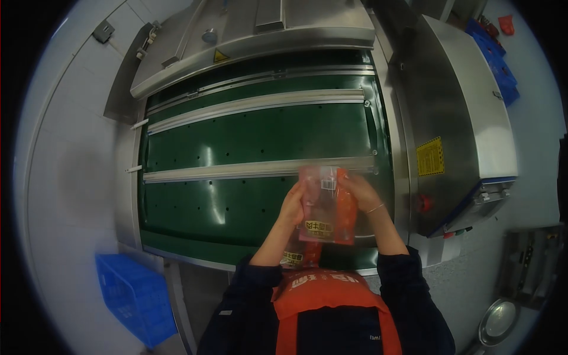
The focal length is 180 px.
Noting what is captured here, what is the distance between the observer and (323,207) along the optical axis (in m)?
0.454

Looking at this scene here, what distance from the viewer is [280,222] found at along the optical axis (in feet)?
1.444

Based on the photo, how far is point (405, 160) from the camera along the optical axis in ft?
1.890

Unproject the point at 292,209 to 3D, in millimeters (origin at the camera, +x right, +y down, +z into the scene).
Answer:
(-4, 73, 444)

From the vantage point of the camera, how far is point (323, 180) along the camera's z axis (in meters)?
0.438

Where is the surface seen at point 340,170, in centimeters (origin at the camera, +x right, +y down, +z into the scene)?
(11.7, -2.3, 45.0)

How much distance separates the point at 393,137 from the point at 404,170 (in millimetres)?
127

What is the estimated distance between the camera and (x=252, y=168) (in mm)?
642

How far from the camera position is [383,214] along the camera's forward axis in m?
0.387

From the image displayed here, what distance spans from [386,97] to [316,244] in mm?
601

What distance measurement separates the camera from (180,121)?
73.0 cm

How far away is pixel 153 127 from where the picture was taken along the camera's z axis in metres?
0.749

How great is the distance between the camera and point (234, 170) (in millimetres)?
652

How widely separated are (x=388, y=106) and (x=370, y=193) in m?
0.396

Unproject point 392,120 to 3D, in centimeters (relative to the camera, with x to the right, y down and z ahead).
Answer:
(36.3, -21.7, 57.6)
